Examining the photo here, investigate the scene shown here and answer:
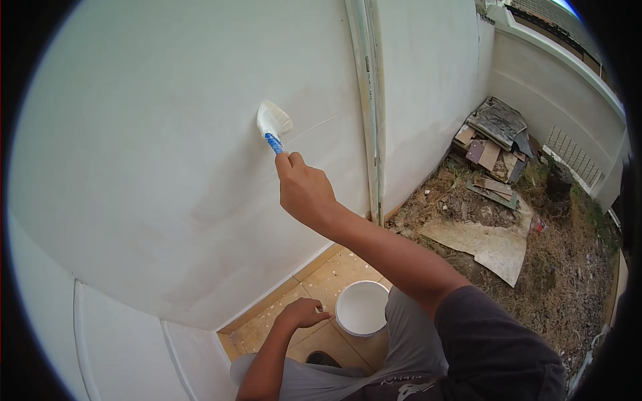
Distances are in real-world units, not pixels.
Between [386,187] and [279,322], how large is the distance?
2.131 ft

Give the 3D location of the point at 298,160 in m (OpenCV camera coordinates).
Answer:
(-0.038, -0.069, 0.314)

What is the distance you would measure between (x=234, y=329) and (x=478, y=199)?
1541 mm

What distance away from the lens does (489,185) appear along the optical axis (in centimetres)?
102.8

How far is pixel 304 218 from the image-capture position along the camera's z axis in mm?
303

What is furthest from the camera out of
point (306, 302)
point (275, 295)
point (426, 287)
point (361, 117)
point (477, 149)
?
point (477, 149)

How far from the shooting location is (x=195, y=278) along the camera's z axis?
1.542 feet

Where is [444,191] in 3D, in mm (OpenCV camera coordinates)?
(761, -82, 1122)

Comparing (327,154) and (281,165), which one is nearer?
(281,165)

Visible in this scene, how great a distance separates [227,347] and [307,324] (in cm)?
58.0

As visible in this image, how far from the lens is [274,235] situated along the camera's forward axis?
608mm

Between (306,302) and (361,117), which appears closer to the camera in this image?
(306,302)

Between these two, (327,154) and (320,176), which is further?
(327,154)

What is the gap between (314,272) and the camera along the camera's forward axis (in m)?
0.885

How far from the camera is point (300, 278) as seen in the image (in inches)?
34.59

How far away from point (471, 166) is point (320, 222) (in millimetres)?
1392

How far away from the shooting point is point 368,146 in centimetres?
61.1

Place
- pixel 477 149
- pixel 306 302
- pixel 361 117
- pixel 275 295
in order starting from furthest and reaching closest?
pixel 477 149 → pixel 275 295 → pixel 361 117 → pixel 306 302

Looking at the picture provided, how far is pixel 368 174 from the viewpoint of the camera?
27.86 inches

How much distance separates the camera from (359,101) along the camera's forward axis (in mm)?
496

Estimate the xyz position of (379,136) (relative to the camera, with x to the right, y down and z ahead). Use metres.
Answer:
(0.177, -0.210, 0.594)

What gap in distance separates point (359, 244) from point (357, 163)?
0.406 m

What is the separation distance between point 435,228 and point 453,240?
0.122 m
